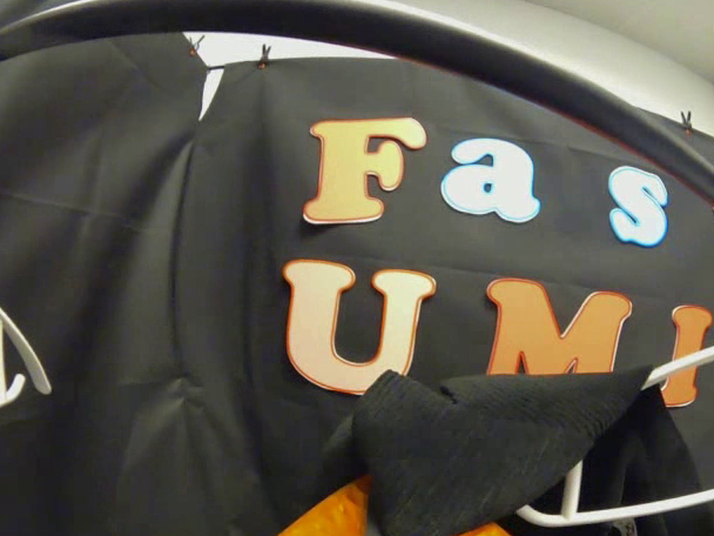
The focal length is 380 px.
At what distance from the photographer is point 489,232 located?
0.87 metres

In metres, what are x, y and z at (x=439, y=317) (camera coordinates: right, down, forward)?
(0.189, 0.128, 0.835)

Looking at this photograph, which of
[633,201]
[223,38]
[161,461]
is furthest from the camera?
[223,38]

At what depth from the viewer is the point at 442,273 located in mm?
855

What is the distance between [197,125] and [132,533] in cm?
124.8

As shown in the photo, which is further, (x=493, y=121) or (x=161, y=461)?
(x=493, y=121)

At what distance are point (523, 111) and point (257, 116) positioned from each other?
78.2cm

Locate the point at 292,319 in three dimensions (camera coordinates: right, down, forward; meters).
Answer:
(-0.155, 0.137, 0.887)

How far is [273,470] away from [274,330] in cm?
43.5

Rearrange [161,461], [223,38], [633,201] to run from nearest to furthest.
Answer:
[161,461] → [633,201] → [223,38]

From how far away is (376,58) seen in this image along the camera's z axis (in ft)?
3.42

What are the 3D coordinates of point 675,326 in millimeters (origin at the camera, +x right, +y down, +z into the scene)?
(861, 154, 738)

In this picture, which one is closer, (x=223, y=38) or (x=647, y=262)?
(x=647, y=262)

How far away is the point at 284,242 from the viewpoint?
3.051 feet

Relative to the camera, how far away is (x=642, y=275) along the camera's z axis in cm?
78.2

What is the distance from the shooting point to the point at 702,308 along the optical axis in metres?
0.73

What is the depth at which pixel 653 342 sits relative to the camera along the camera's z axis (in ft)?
2.43

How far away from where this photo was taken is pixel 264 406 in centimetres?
87.8

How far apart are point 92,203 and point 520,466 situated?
837 millimetres

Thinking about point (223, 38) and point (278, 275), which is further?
point (223, 38)

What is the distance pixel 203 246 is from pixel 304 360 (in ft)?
1.37

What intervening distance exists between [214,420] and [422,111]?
1.10 m

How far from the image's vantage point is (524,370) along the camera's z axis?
0.78 metres
